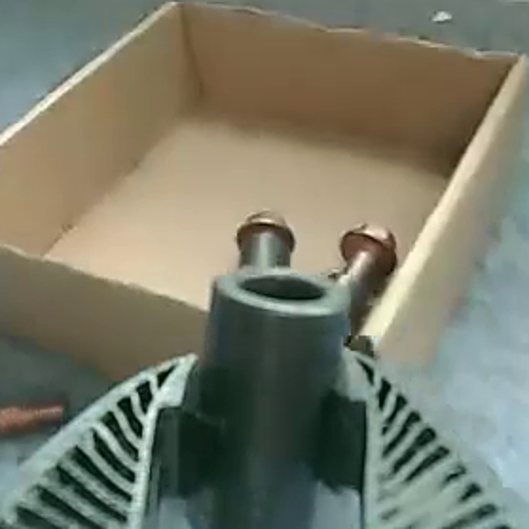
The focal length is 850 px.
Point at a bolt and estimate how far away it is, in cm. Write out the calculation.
Location: (262, 237)
Endpoints: (236, 238), (294, 238)
Apparent span = 294 - 236 = 58 px
Actual span ≈ 2.0 cm
Distance = focal length × actual span / apparent span = 850 × 2.0 / 58 = 29.3 cm
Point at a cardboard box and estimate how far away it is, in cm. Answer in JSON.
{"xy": [82, 234], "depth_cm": 32.4}
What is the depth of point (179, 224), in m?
0.33
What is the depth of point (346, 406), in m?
0.11
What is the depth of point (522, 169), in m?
0.34
